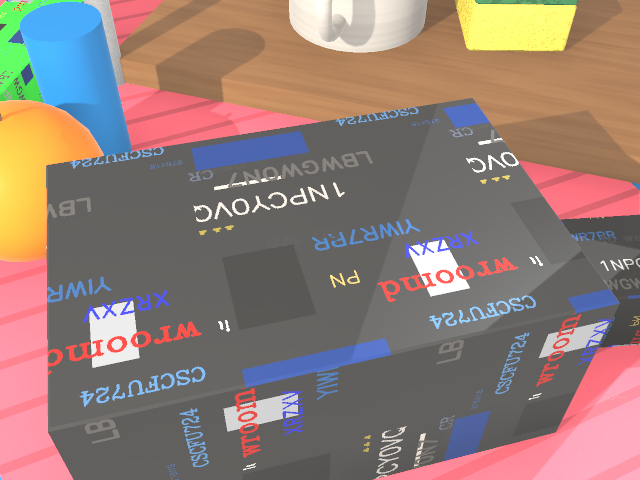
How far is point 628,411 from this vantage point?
0.294 meters

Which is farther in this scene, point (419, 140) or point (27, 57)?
point (27, 57)

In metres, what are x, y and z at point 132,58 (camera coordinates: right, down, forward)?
(-0.117, -0.113, 0.444)

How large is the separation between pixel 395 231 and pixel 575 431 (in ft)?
0.390

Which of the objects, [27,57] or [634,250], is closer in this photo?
[634,250]

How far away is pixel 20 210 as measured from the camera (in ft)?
0.996

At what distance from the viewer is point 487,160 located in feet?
0.900

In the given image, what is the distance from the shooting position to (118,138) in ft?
1.271

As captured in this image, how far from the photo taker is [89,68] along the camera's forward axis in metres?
0.350

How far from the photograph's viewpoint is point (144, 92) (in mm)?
449

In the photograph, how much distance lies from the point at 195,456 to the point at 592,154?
275 millimetres

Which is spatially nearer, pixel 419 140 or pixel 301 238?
pixel 301 238

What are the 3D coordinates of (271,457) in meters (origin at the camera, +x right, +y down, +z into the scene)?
(-0.016, 0.073, 0.238)

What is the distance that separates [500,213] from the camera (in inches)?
9.99

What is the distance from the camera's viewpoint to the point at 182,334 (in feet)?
0.709

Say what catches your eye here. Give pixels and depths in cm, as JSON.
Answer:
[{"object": "box", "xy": [311, 302], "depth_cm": 22.5}]

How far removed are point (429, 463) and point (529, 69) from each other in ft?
0.876

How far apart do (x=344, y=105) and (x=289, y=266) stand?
20.3cm
